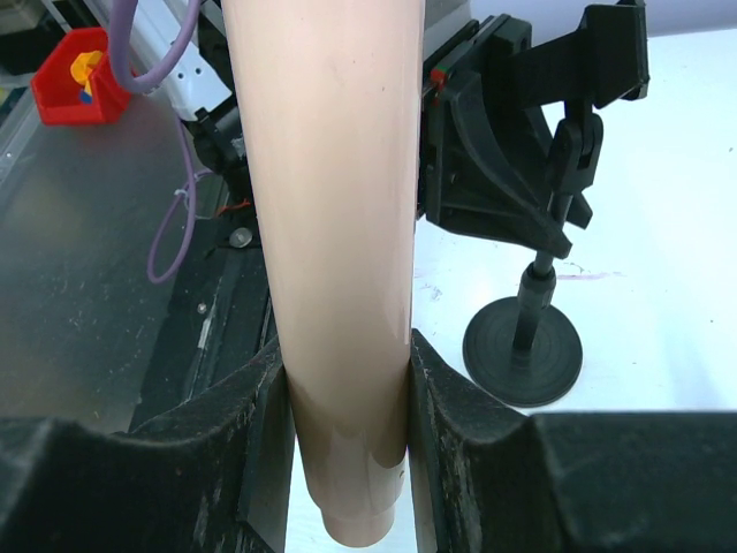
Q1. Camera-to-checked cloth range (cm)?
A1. Checked cloth not found.

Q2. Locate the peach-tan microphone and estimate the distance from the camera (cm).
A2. 334,196, 8 cm

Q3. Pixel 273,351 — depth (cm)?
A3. Around 12 cm.

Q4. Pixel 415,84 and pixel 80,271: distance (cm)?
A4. Around 65 cm.

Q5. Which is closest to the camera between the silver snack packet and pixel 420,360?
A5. Not found.

